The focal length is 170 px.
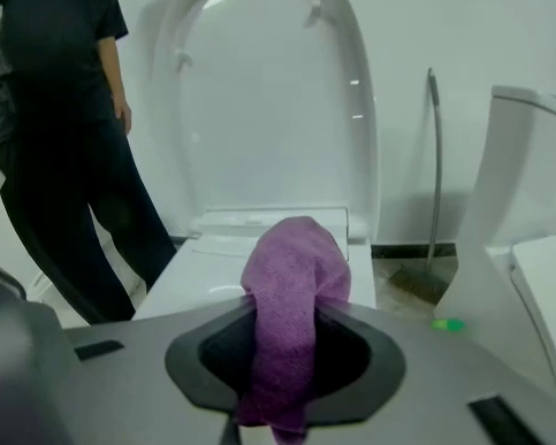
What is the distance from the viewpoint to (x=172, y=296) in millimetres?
273

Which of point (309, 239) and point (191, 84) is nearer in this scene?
point (309, 239)

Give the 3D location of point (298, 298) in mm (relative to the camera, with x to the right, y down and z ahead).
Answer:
(11, 40, 87)

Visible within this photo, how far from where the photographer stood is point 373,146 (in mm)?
205

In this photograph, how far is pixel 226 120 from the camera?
28.3 centimetres

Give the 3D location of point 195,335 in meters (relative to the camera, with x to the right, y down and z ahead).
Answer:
(-0.032, 0.043, 0.058)

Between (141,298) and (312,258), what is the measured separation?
3.984 feet

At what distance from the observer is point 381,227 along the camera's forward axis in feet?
2.293

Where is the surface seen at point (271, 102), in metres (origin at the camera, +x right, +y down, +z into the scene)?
(-0.013, -0.196, 0.250)

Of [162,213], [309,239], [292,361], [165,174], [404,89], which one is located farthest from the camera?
[162,213]

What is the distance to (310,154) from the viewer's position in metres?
0.276

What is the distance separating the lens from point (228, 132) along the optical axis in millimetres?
295

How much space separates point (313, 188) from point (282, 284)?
0.241 m

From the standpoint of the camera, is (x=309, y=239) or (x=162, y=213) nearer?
(x=309, y=239)

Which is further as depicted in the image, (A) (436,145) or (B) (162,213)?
(B) (162,213)

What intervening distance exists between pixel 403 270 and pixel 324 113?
2.305 ft

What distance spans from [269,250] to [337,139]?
0.750 ft

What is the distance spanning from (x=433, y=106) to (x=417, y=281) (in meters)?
0.647

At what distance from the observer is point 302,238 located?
0.374ft

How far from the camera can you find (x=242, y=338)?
0.255ft

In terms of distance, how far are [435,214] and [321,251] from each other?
2.083ft

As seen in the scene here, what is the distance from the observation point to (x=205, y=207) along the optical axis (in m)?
0.390

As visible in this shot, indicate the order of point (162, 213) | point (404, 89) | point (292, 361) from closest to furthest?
point (292, 361) < point (404, 89) < point (162, 213)
